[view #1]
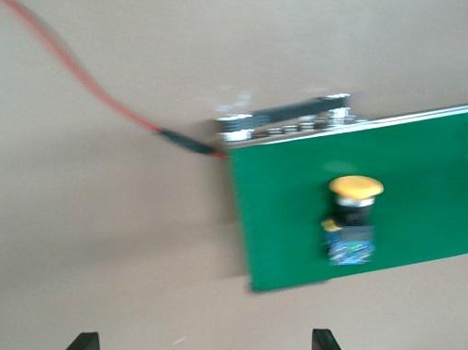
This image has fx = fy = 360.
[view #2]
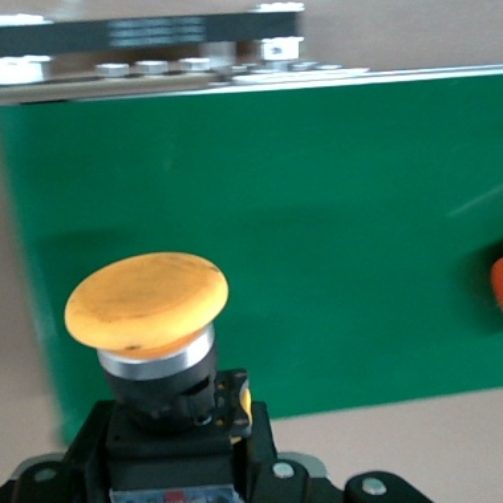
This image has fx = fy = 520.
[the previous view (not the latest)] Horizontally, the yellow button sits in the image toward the right.
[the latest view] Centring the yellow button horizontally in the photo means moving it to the right.
